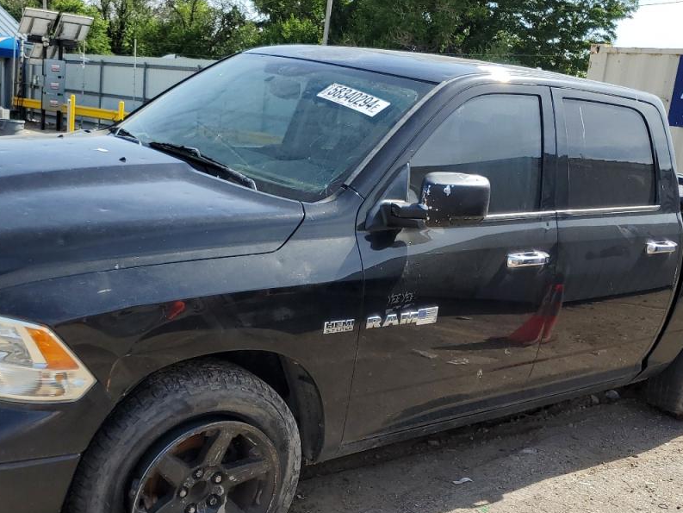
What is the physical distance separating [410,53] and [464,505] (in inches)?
87.1

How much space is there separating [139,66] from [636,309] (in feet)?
82.8

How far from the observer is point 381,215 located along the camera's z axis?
320 centimetres

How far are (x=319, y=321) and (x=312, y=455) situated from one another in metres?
0.63

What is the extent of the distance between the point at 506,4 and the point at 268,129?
41401mm

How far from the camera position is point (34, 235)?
2.56 m

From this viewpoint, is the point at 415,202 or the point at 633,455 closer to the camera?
the point at 415,202

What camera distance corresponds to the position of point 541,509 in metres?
4.00

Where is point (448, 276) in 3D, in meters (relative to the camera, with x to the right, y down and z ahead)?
(0.43, 0.08, 3.43)

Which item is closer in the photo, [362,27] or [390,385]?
[390,385]

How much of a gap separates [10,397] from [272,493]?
107 centimetres

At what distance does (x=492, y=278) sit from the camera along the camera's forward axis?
3.61 m

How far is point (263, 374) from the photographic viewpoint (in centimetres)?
312

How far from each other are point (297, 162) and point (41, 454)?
5.02ft

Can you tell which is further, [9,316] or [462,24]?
[462,24]

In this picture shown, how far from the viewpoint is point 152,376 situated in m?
2.74

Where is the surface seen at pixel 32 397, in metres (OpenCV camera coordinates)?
(-0.89, 0.41, 2.43)

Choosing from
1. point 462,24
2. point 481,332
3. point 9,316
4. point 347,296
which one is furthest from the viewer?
point 462,24

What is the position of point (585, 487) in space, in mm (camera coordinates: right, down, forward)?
(1242, 1176, 4321)

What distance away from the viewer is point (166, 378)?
2.75m

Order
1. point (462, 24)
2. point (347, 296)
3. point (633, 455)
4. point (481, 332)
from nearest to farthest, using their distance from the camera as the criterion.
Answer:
point (347, 296), point (481, 332), point (633, 455), point (462, 24)

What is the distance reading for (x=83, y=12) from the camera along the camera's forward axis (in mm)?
64365

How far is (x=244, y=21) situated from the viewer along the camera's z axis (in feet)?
194
